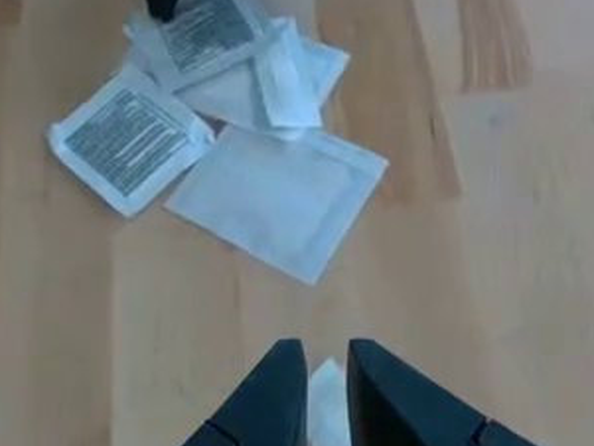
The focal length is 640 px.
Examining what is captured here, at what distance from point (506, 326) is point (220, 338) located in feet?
0.322

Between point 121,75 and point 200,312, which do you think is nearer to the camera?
point 200,312

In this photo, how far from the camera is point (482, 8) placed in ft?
0.950

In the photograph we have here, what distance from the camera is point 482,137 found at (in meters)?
0.257

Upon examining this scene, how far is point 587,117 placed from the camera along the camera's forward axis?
261 millimetres

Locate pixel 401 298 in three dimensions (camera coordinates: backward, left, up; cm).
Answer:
(-22.6, -3.6, -2.7)

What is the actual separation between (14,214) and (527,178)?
0.645 feet

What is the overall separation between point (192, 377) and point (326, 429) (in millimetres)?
48

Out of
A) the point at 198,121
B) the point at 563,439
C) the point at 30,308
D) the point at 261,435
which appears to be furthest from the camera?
the point at 198,121

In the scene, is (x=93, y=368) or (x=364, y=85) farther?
(x=364, y=85)

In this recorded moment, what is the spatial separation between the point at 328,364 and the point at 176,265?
6.6cm

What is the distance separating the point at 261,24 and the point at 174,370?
153 mm

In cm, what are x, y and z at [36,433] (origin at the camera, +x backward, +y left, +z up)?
(-20.5, 8.6, -6.9)

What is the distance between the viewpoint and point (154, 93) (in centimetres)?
26.8

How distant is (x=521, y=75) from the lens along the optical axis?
271 mm

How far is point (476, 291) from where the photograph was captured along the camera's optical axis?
0.745 ft

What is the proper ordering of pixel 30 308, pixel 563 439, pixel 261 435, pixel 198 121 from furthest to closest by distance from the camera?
1. pixel 198 121
2. pixel 30 308
3. pixel 563 439
4. pixel 261 435

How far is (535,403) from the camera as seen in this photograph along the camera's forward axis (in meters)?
0.208

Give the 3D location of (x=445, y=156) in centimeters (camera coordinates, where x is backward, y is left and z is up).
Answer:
(-25.3, -5.7, 2.5)

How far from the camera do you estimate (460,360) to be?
0.215 meters

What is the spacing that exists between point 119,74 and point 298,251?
0.113 m

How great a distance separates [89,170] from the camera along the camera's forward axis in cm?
25.1
